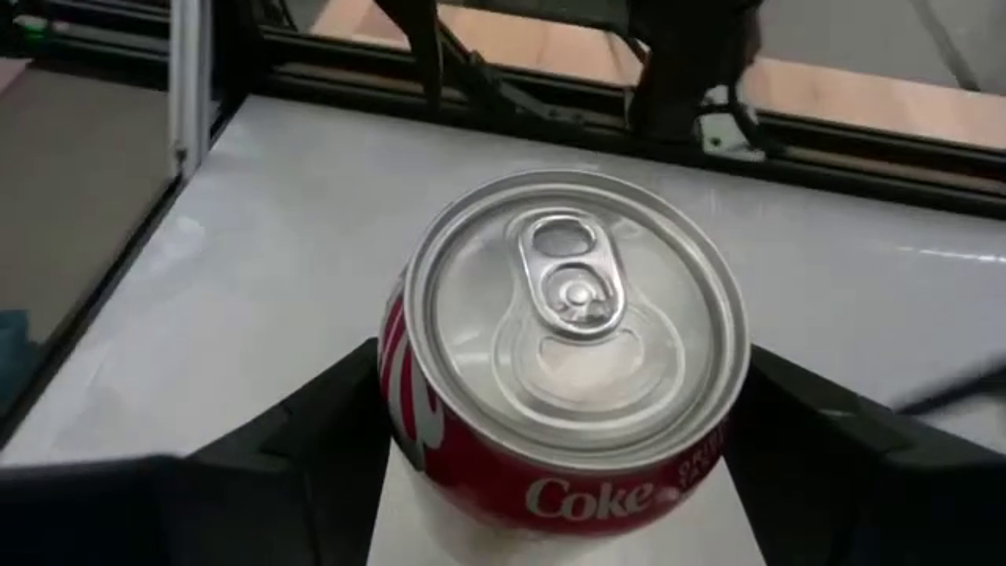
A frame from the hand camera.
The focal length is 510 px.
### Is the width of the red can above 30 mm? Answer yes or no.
yes

